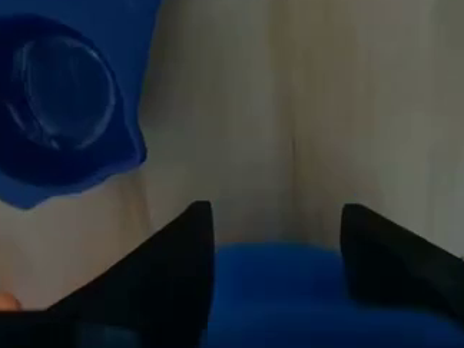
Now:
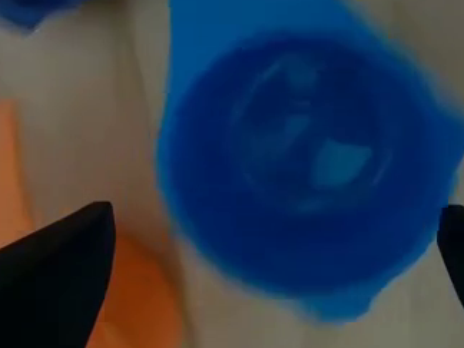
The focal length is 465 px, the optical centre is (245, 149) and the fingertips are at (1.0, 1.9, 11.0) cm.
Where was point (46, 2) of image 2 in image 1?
[52, 185]
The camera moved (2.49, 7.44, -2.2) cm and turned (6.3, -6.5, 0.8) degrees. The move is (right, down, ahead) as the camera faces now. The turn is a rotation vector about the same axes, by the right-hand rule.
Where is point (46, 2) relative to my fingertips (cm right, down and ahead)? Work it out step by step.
Match in image 1: (52, 185)
Lens distortion: small
With the camera's turn undone = (52, 185) rotated by (-6.3, 6.5, -0.8) degrees = (110, 237)
Parallax in y = 237 - 2 = 235 px
Pixels from centre = 237 - 149 = 88 px
Depth = (focal length * move down - pixels from centre * move ahead) / parallax = (465 * 7.44 - 88 * (-2.2)) / 235 = (3459.6 - (-193.6)) / 235 = 3653.2 / 235 = 15.5 cm
Right of the camera = (x - centre x) * depth / focal length = (46 - 245) * 15.5 / 465 = -6.6 cm
Down from the camera = (y - centre y) * depth / focal length = (2 - 149) * 15.5 / 465 = -4.9 cm
From the fingertips = (right, down, depth) - fingertips = (-6.6, -4.9, 15.5) - (1.0, 1.9, 11.0) = (-7.6, -6.8, 4.5) cm
Is that point where the fingertips would close? no
